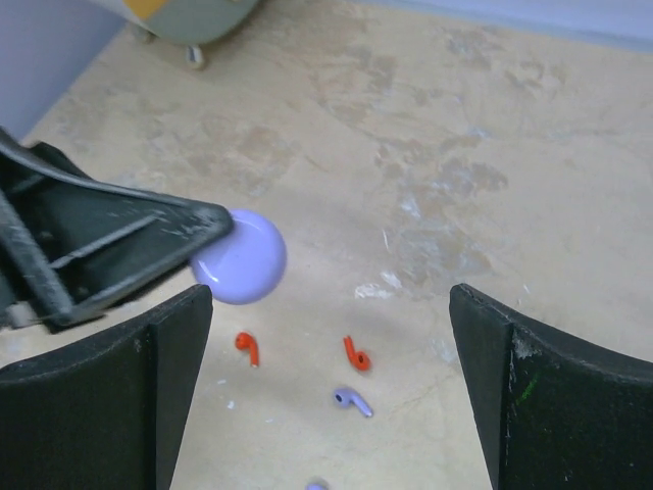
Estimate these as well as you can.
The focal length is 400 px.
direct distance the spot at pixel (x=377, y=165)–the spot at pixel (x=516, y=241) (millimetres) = 149
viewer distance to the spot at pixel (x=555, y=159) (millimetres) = 358
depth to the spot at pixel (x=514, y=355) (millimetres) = 97
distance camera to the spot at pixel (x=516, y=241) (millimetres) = 338
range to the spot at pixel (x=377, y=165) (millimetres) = 399
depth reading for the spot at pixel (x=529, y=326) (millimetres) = 100
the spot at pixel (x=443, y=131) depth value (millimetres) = 398
